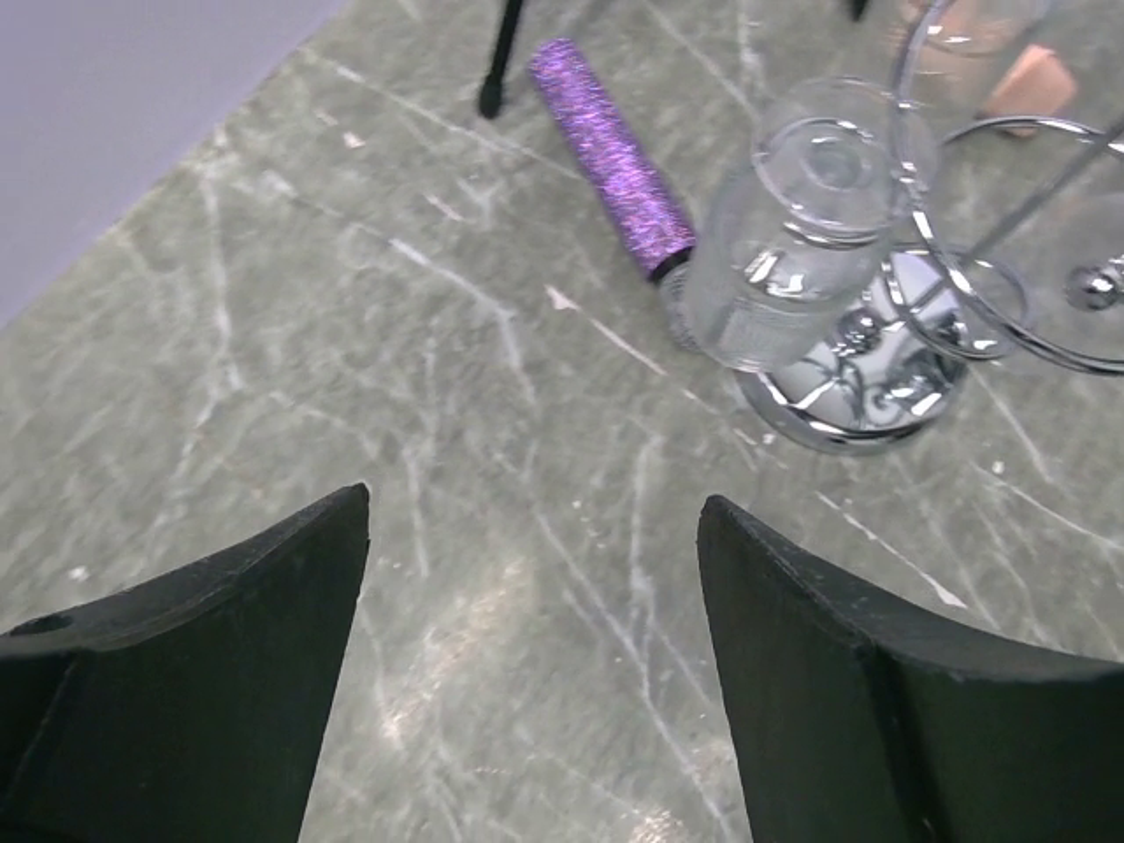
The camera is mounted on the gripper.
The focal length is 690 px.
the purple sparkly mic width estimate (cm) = 4
